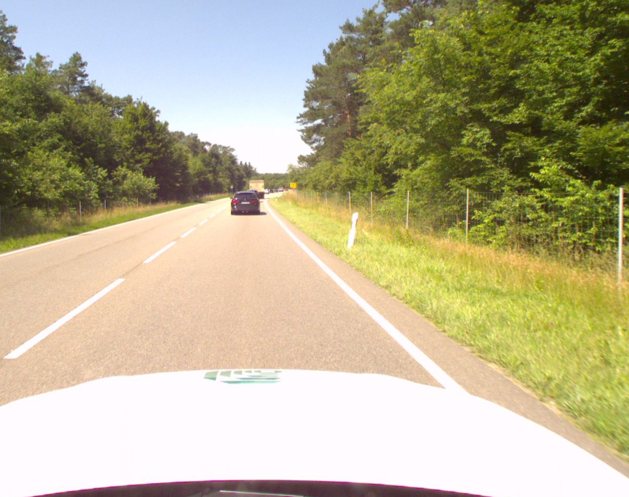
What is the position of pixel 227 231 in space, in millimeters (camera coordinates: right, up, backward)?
(-3285, 604, -17523)

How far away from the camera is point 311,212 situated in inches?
1125

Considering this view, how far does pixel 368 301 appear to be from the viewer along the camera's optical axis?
22.4ft

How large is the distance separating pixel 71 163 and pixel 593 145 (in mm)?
33050

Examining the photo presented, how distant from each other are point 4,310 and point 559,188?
12.0m

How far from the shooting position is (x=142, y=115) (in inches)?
2102

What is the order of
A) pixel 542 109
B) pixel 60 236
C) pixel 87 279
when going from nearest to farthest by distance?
pixel 87 279, pixel 542 109, pixel 60 236

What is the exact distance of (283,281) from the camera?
26.6ft

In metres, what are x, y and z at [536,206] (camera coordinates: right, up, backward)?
(5.91, 1.22, -14.28)

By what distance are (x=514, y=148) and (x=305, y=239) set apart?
7.00m

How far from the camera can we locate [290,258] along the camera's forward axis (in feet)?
35.6

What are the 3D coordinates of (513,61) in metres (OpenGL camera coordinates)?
(5.70, 5.44, -14.65)

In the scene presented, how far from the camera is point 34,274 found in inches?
339

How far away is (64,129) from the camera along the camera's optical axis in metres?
33.8

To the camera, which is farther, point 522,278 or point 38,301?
point 522,278

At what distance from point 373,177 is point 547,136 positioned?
2179 centimetres

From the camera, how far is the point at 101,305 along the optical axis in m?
6.12

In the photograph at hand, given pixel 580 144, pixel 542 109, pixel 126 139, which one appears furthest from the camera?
pixel 126 139

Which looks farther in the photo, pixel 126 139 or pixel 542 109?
pixel 126 139

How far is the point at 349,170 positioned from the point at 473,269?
32.1m

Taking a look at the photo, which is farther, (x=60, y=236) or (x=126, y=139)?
(x=126, y=139)

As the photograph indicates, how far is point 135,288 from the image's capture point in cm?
734

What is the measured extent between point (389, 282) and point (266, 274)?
2.21 meters
